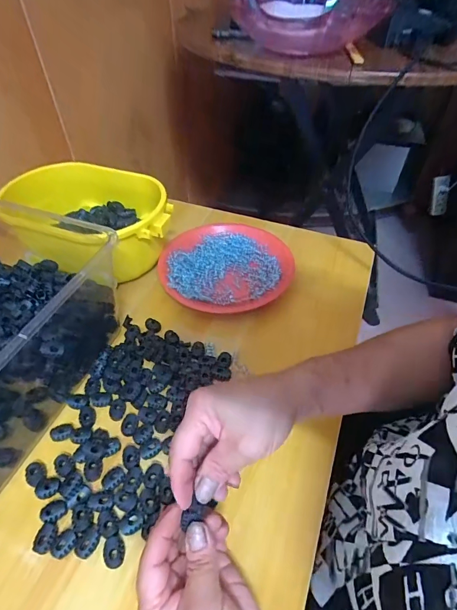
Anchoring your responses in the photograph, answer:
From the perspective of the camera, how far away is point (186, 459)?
0.823 feet

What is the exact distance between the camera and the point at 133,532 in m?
0.306

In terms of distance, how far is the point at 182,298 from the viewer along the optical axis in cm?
47.9

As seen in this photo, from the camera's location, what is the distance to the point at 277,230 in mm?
585

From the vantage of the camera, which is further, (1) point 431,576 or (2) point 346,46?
(2) point 346,46

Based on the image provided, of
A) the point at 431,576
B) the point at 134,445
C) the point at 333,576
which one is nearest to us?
the point at 431,576

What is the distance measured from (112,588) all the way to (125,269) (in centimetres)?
35.6

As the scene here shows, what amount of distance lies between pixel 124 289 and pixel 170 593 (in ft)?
1.237

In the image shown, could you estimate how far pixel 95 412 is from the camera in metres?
0.385

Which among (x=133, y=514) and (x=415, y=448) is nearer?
(x=415, y=448)

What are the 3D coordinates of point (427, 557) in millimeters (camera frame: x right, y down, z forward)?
(110, 140, 195)

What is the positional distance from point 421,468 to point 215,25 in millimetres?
798

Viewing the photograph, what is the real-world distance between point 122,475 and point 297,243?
0.411 m

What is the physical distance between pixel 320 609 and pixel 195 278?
1.272ft

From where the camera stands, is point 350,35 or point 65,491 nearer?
point 65,491

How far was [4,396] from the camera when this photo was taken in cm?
37.1

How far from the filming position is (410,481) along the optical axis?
22.8cm

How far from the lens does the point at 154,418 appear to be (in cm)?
37.7

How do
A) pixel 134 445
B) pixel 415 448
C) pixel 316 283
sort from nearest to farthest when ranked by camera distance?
1. pixel 415 448
2. pixel 134 445
3. pixel 316 283

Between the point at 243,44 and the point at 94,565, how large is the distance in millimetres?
822

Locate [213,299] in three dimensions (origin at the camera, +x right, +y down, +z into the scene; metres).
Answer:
(-0.021, -0.007, 0.496)

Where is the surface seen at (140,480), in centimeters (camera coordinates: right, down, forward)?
(-8.4, 16.7, 33.4)

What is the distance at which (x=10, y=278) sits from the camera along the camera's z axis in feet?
1.494
